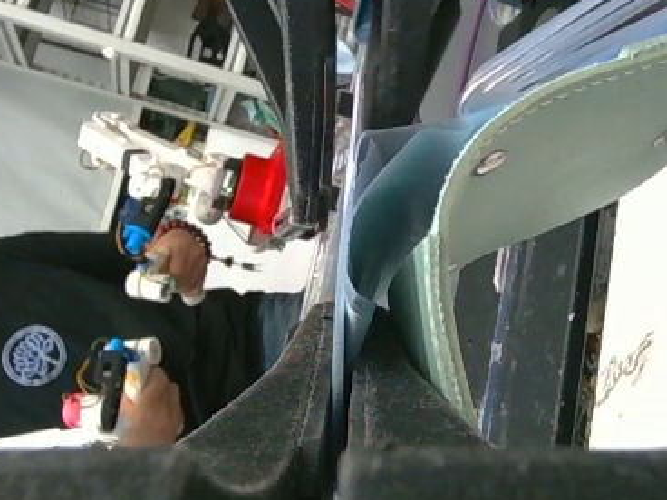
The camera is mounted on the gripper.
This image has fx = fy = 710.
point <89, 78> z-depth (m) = 2.377
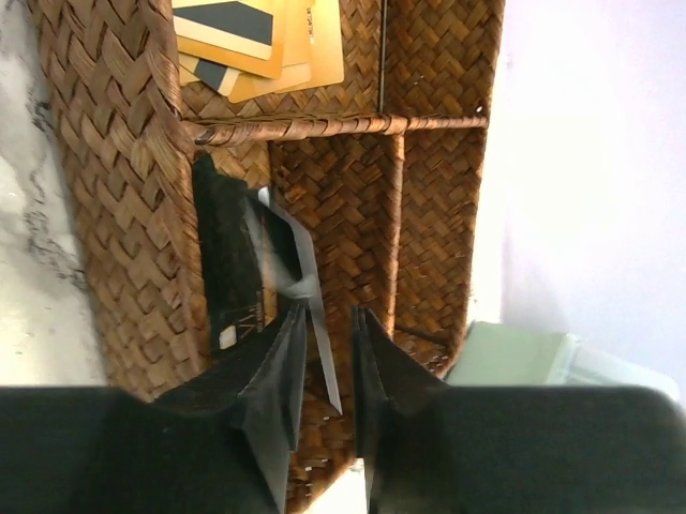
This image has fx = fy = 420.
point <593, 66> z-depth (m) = 0.372
